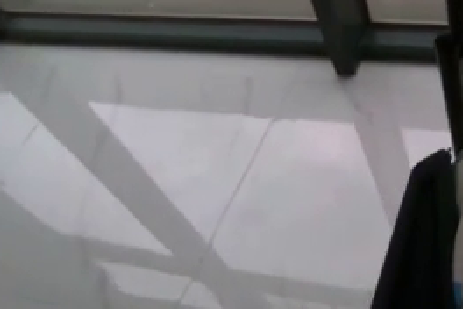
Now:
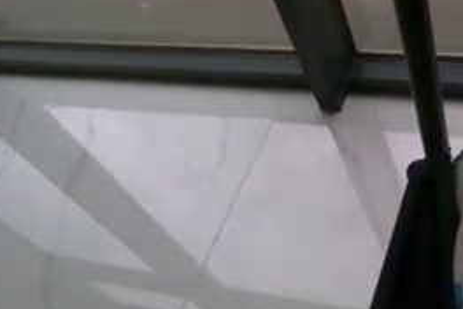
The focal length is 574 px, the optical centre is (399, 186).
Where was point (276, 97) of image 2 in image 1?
[294, 64]
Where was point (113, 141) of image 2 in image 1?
[141, 104]
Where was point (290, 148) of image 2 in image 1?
[308, 108]
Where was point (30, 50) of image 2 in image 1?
[62, 23]
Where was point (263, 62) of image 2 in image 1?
[285, 31]
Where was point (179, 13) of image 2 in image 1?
out of view
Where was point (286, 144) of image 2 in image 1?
[305, 105]
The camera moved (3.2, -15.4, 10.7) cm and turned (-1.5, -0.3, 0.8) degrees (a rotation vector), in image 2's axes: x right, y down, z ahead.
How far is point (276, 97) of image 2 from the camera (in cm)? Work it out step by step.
In image 1: (294, 64)
Lens distortion: small
Corrected for the turn = (294, 64) rotated by (1.5, 0.3, -0.8) degrees = (295, 50)
Disparity in y = 50 - 97 = -47 px
Pixels from centre = 50 - 186 = -136 px
Depth = (focal length * move down - pixels from centre * move ahead) / disparity = (574 * (-15.4) - (-136) * 10.7) / (-47) = (-8839.6 - (-1455.2)) / (-47) = -7384.4 / (-47) = 157.1 cm
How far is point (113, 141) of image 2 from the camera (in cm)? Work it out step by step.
In image 1: (141, 104)
Lens distortion: small
Corrected for the turn = (141, 104) rotated by (1.5, 0.3, -0.8) degrees = (142, 92)
Disparity in y = 92 - 141 = -49 px
Pixels from centre = 92 - 186 = -94 px
Depth = (focal length * move down - pixels from centre * move ahead) / disparity = (574 * (-15.4) - (-94) * 10.7) / (-49) = (-8839.6 - (-1005.8)) / (-49) = -7833.8 / (-49) = 159.9 cm
